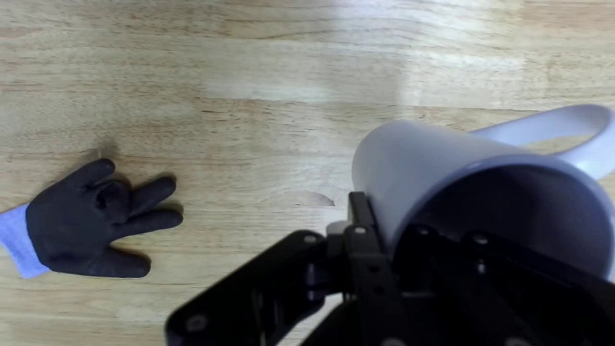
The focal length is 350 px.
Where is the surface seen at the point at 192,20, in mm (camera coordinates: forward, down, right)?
(293, -129, -97)

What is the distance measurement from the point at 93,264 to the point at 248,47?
261mm

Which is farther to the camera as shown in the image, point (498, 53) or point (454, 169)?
point (498, 53)

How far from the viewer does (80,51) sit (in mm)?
300

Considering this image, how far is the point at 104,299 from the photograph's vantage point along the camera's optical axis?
385 millimetres

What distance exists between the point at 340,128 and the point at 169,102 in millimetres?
156

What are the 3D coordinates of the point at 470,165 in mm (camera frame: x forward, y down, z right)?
(111, -3, 51)

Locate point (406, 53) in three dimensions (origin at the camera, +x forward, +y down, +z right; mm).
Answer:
(305, -105, 84)

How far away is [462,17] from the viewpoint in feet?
0.97

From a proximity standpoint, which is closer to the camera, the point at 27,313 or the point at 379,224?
the point at 379,224

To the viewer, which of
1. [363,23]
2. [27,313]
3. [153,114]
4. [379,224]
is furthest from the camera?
[27,313]

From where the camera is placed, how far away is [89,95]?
31.3cm

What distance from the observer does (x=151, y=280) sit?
378 millimetres

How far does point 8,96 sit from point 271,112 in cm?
23.2

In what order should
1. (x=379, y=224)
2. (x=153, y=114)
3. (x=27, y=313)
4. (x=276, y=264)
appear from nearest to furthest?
1. (x=276, y=264)
2. (x=379, y=224)
3. (x=153, y=114)
4. (x=27, y=313)

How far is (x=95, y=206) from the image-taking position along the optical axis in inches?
12.85

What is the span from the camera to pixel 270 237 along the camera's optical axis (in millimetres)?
362

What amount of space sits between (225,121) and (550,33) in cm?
29.2

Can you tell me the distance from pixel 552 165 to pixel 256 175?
26.0cm

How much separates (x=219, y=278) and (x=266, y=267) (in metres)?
0.30

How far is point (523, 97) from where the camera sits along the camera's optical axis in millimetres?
319

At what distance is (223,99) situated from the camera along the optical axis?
31.5 centimetres

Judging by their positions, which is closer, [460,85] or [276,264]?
[276,264]
